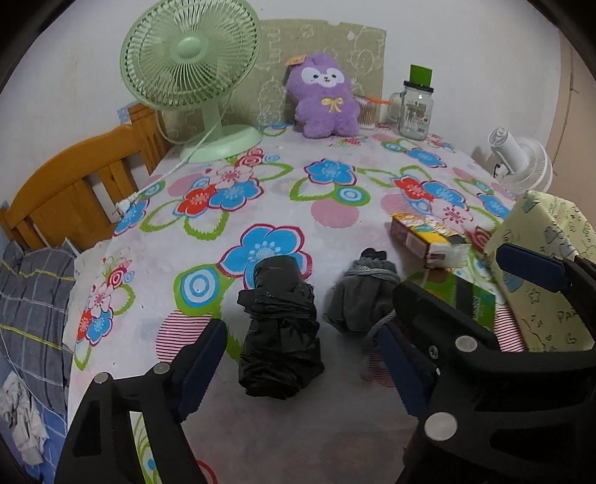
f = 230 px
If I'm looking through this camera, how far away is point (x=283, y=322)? Point (x=283, y=322) sits about 12.9 cm away.
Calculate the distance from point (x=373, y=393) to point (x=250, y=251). I'd say 16.1 cm.
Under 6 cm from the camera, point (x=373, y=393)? no
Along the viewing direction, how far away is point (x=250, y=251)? Point (x=250, y=251) sits about 21.6 cm away.
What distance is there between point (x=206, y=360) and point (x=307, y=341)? Roughly 6.2 cm in a straight line.
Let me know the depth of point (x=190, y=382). Roughly 6.7 cm from the viewpoint.
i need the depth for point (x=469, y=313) About 12.9 cm.
